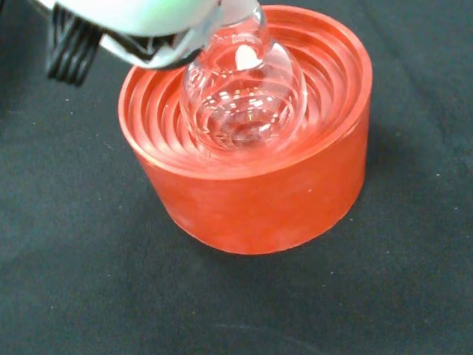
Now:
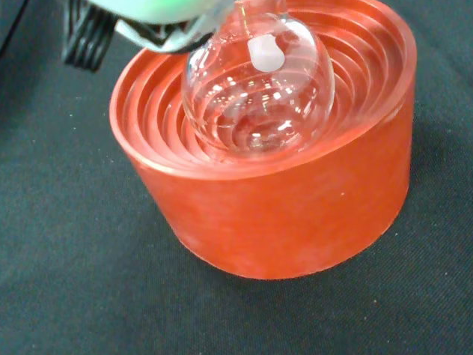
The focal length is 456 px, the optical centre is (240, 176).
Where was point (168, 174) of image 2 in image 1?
[172, 172]
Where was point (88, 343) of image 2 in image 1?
[99, 304]
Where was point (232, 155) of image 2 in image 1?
[221, 152]
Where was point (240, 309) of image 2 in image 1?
[225, 278]
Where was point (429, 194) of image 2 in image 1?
[379, 187]
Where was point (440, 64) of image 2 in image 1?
[397, 71]
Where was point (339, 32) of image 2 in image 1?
[311, 48]
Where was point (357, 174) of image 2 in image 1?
[322, 175]
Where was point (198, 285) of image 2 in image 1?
[190, 258]
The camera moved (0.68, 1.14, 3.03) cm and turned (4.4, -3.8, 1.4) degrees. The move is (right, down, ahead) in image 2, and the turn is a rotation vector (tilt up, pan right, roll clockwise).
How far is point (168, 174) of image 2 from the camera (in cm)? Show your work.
Same point in image 1: (172, 172)
Lens distortion: small
Without the rotation = (172, 172) rotated by (-4.4, 3.8, -1.4) degrees = (203, 208)
Parallax in x = 203 − 168 = 35 px
Pixels from centre = 203 − 240 = -37 px
Depth = (focal length × move right − pixels from centre × move ahead) ÷ parallax = (456 × 0.68 − (-37) × 3.03) ÷ 35 = (310.08 − (-112.11)) ÷ 35 = 422.19 ÷ 35 = 12.1 cm
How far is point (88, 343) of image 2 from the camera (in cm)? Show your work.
Same point in image 1: (99, 304)
Lens distortion: small
Without the rotation = (99, 304) rotated by (-4.4, 3.8, -1.4) degrees = (132, 343)
Parallax in x = 132 − 88 = 44 px
Pixels from centre = 132 − 240 = -108 px
Depth = (focal length × move right − pixels from centre × move ahead) ÷ parallax = (456 × 0.68 − (-108) × 3.03) ÷ 44 = (310.08 − (-327.24)) ÷ 44 = 637.32 ÷ 44 = 14.5 cm
